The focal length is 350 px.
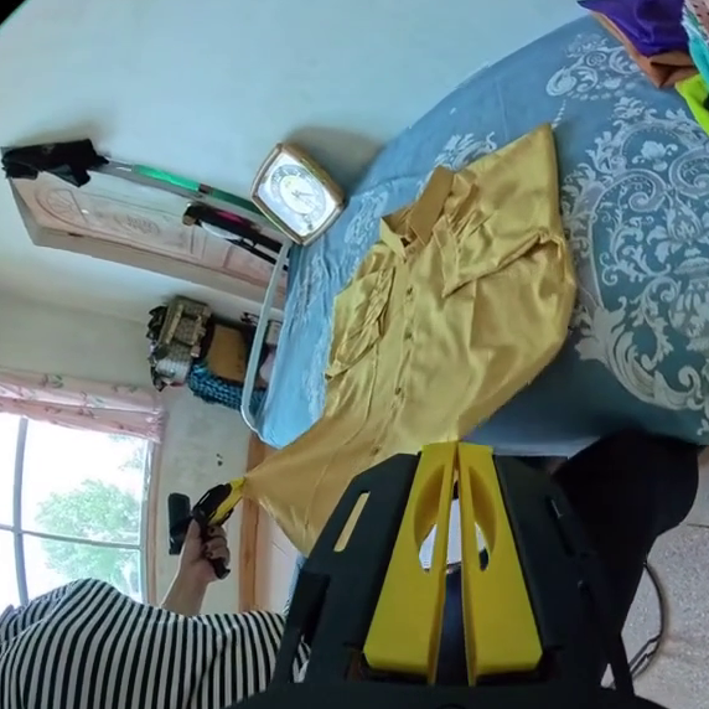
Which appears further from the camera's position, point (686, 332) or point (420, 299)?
point (420, 299)

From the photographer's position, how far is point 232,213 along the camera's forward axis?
2.18 m

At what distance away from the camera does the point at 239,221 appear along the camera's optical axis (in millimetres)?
2205

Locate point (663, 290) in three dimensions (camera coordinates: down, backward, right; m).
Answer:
(-0.119, -0.347, 0.396)

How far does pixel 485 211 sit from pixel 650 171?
0.37 meters

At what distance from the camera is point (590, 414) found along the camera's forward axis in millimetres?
424

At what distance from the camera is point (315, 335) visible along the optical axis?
1.55 m

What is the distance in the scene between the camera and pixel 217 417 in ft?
14.98

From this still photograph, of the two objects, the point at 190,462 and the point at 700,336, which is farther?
the point at 190,462

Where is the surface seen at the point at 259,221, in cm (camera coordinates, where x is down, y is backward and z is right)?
(-84.8, -219.4, -61.9)

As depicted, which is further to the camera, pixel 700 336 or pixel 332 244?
pixel 332 244

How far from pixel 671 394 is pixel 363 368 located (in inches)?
30.12

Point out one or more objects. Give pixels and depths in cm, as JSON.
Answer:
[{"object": "clock", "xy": [296, 191], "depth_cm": 187.7}, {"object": "blue patterned bedspread", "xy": [672, 259], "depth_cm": 34.7}, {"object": "yellow short-sleeve shirt", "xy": [449, 284], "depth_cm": 75.3}]

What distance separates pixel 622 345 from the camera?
384 millimetres

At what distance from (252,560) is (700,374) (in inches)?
202.11

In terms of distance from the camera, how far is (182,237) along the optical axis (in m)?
2.70

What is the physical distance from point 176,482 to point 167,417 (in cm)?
83.1

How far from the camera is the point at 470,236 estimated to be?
0.75 m
